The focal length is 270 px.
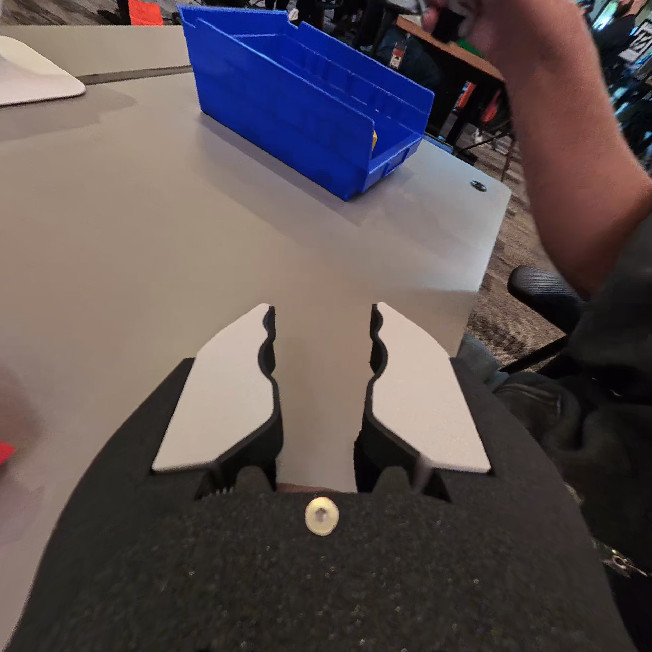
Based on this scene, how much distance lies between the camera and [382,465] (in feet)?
0.244

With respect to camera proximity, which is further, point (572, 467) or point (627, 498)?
point (572, 467)

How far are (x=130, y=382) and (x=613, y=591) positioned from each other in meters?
0.353

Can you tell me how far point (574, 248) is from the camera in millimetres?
281

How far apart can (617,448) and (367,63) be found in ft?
1.869

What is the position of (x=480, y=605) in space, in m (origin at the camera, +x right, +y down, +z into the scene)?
(0.022, 0.040, 0.039)

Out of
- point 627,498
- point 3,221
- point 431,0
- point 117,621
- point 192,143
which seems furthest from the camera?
point 192,143

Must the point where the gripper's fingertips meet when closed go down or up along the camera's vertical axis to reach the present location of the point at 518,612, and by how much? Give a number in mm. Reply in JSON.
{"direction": "down", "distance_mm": 50}

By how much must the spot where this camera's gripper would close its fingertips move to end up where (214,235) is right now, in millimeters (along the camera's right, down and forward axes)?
(-113, -84, 138)

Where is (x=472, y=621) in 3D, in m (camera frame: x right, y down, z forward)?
(0.020, 0.041, 0.038)

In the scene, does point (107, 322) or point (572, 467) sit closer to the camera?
point (107, 322)

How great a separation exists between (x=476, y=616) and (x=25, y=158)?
0.443 m

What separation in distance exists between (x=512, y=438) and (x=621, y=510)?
0.245 metres

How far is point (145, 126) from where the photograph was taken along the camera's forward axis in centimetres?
35.0

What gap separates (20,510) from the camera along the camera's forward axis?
142 mm

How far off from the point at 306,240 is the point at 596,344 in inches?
12.40

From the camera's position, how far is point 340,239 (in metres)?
0.329

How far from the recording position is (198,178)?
32.2 centimetres

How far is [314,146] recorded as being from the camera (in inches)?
13.41

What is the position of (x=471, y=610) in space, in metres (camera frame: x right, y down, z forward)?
(0.021, 0.041, 0.039)

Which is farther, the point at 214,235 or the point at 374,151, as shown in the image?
the point at 374,151

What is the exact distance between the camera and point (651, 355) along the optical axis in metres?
0.232

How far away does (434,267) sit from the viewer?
346mm

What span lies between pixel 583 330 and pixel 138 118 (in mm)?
583

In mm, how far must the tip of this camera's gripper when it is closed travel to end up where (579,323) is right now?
303

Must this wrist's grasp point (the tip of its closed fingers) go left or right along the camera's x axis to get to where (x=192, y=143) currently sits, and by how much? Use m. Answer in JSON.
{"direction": "left", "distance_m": 0.173}

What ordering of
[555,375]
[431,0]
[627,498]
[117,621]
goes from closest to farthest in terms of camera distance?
[117,621] → [627,498] → [431,0] → [555,375]
